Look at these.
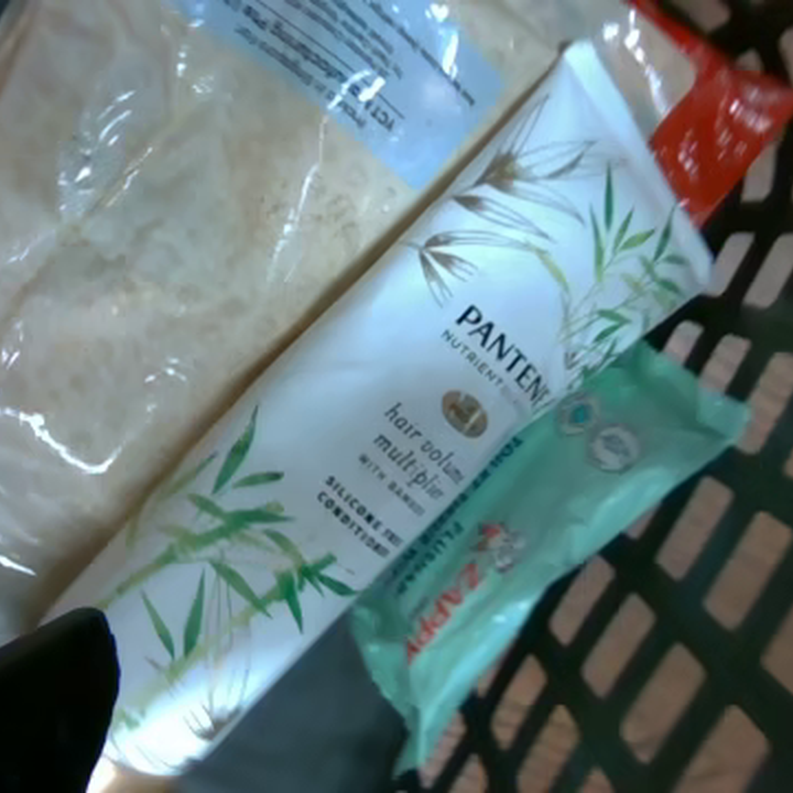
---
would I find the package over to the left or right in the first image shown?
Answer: Right
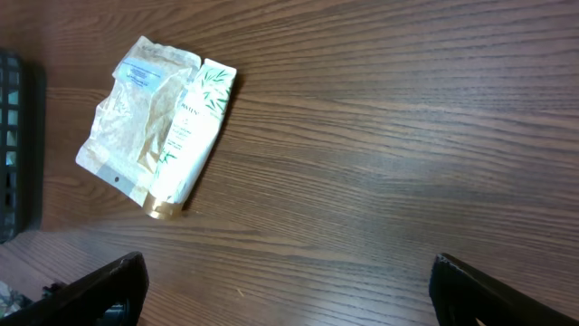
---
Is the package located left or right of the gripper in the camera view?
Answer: Left
